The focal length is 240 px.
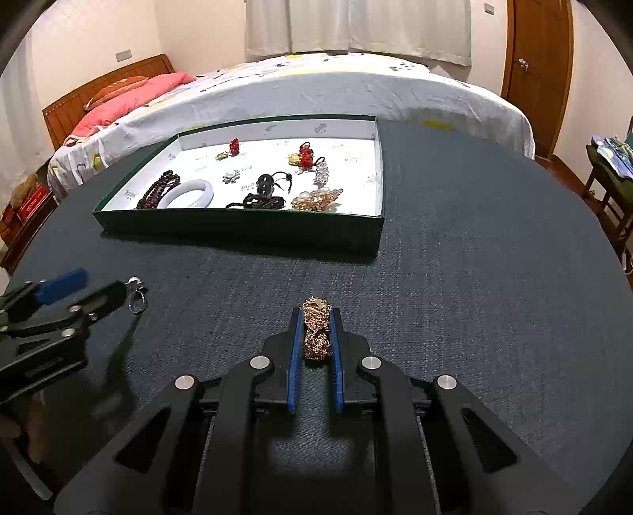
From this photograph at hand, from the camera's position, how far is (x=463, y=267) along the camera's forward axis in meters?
0.158

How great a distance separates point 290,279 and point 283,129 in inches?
9.64

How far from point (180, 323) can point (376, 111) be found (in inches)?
19.49

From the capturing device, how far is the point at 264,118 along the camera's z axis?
0.997ft

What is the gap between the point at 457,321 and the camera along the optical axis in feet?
0.430

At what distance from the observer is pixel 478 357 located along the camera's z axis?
0.113 metres

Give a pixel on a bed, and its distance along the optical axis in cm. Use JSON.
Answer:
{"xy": [336, 87], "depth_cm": 41.7}

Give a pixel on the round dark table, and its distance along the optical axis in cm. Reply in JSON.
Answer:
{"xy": [475, 258], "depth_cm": 16.3}

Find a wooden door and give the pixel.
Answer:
[538, 60]

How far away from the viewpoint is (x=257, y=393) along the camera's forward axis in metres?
0.068

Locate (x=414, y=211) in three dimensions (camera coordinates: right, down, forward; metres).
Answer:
(0.087, -0.039, 0.202)

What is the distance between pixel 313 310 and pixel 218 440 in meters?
0.092

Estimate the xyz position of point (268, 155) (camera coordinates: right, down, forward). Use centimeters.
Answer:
(-6.1, -12.6, 28.7)

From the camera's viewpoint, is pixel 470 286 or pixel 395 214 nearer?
pixel 470 286

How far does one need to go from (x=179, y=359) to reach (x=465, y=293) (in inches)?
7.61

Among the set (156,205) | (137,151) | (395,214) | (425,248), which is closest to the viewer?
(425,248)

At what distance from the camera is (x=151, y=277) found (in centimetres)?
17.3

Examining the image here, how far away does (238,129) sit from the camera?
318 millimetres

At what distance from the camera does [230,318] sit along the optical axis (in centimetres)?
14.6

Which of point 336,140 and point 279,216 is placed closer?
point 279,216
